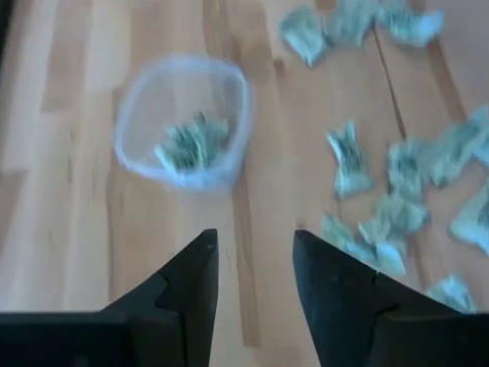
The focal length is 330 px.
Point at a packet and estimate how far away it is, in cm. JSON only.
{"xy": [354, 181], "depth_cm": 22.7}
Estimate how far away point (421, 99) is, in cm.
24.5
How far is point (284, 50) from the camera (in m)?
0.28
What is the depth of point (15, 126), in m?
0.30
